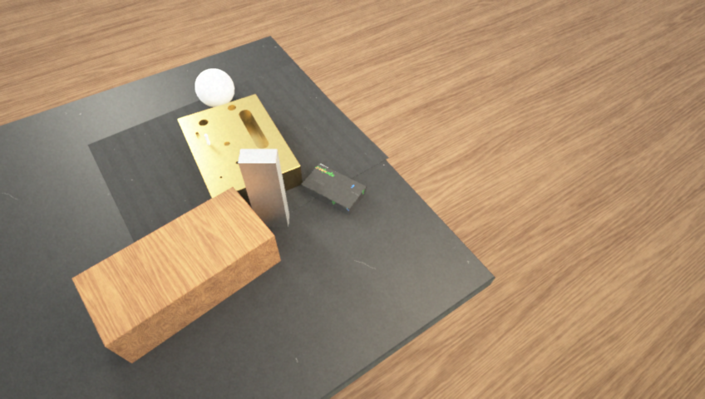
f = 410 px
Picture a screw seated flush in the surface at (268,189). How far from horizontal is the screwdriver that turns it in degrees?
0
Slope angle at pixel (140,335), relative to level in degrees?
90
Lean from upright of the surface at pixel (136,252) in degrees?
90
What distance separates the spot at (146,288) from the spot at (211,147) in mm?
247
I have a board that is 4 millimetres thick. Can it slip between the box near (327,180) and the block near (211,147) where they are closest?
yes
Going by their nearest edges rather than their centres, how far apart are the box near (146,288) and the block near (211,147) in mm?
10
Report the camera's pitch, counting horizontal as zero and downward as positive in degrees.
54
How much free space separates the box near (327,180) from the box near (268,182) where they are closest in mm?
47
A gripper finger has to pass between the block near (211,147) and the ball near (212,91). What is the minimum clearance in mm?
29
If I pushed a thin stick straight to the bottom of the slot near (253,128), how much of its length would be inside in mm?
29
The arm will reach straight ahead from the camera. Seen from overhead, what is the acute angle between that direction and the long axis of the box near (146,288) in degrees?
48
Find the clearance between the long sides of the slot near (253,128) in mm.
20
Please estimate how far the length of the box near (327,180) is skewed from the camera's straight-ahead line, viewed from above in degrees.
61
